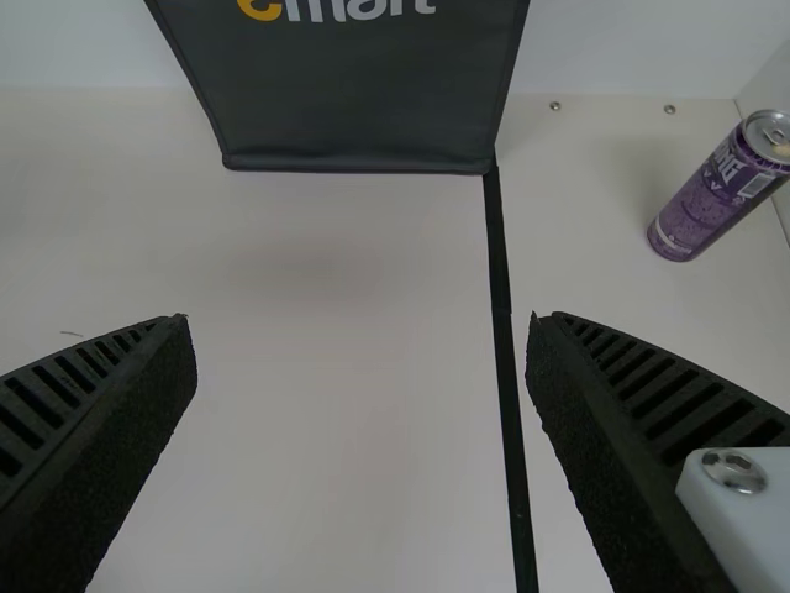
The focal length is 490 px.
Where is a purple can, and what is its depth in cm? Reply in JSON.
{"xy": [719, 190], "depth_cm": 40.2}
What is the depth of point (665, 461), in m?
0.071
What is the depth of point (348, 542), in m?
0.387
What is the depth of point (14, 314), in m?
0.466
